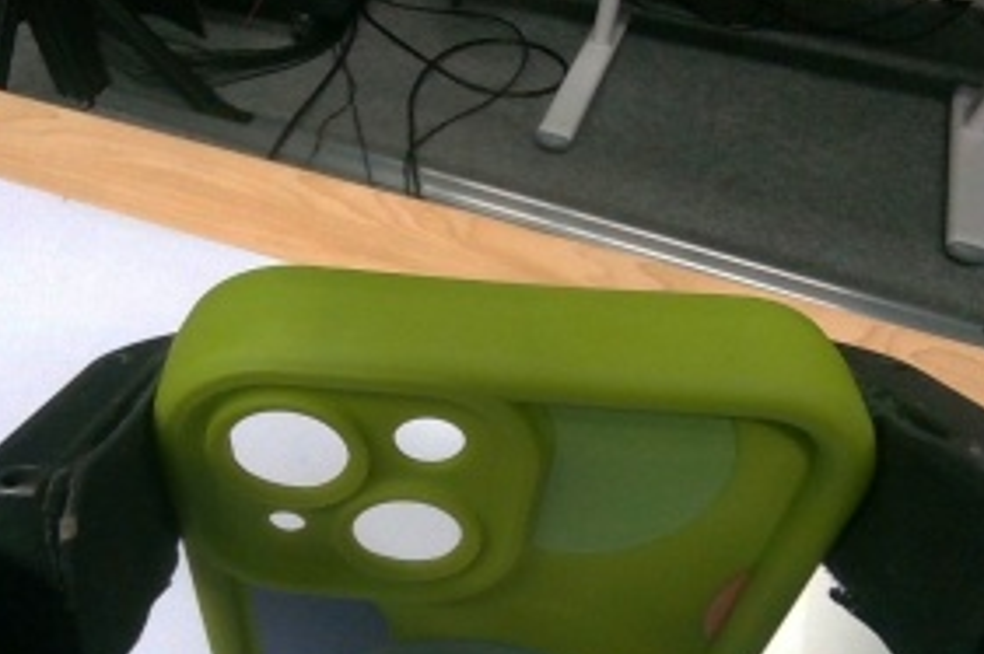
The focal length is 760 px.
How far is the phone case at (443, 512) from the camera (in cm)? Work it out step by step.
Actual size ~ 7.0 cm
Opposite edges: (180, 512), (849, 512)
Size in the image = 849 - 180 = 669 px
Distance = focal length * actual size / size in the image = 760 * 7.0 / 669 = 8.0 cm
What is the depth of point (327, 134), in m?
1.528
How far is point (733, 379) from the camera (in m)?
0.070
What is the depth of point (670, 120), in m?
1.549
